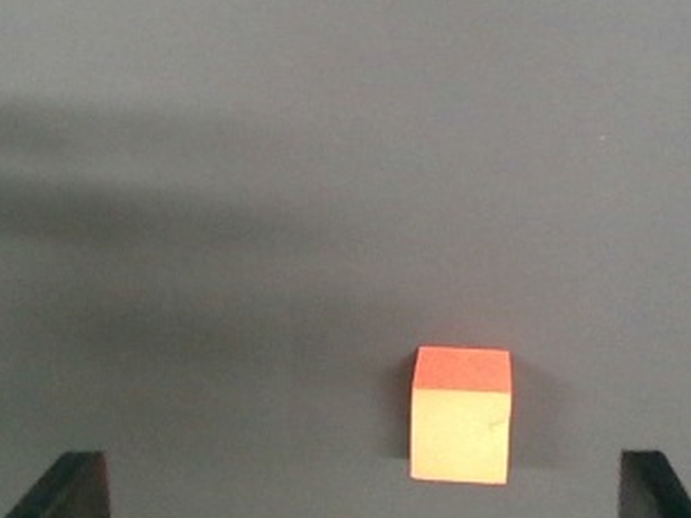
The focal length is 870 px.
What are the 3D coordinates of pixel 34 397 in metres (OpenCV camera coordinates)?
(-0.222, 0.098, 0.654)

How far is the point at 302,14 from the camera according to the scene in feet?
1.759

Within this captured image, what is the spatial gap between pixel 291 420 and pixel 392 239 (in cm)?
15.2

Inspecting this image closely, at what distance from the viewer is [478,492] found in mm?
627

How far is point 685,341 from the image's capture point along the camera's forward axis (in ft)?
1.863

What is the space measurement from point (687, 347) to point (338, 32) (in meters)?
0.307

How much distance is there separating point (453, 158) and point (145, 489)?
13.22 inches

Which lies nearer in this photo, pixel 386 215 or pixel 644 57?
pixel 644 57

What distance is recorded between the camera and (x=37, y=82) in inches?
22.70

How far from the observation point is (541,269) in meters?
0.567

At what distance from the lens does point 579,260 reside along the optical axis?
561 mm

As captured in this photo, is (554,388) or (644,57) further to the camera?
(554,388)

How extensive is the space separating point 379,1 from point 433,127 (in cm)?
8.6

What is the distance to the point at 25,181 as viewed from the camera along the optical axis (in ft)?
1.971

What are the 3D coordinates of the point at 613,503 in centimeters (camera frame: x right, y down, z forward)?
(18.8, 17.0, 61.4)

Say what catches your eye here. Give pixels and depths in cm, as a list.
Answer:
- orange block [462,420]: 55.0 cm

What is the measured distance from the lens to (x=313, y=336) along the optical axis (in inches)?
23.86

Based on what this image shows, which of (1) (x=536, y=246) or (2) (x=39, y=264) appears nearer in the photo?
(1) (x=536, y=246)
